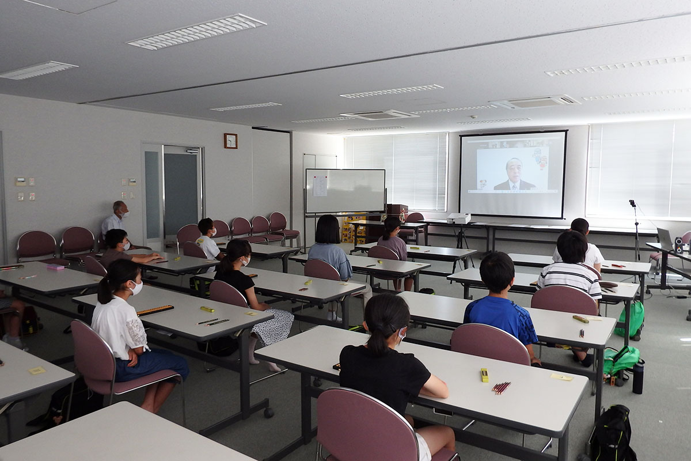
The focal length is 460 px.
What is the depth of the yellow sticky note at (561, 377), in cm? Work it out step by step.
Opposite edges: (550, 375), (572, 379)
True size ~ 10.8 cm
Apparent size = sqrt((572 - 550)**2 + (379 - 375)**2) = 22 px
Depth = focal length * true size / apparent size = 460 * 10.8 / 22 = 225.8 cm
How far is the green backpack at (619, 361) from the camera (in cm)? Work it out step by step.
Opposite edges: (603, 359), (640, 359)
True size ~ 30.3 cm
Apparent size = 640 - 603 = 37 px
Depth = focal length * true size / apparent size = 460 * 30.3 / 37 = 376.7 cm
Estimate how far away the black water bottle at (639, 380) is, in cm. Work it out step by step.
Opposite edges: (638, 362), (637, 394)
True size ~ 24.7 cm
Apparent size = sqrt((638 - 637)**2 + (394 - 362)**2) = 32 px
Depth = focal length * true size / apparent size = 460 * 24.7 / 32 = 355.1 cm
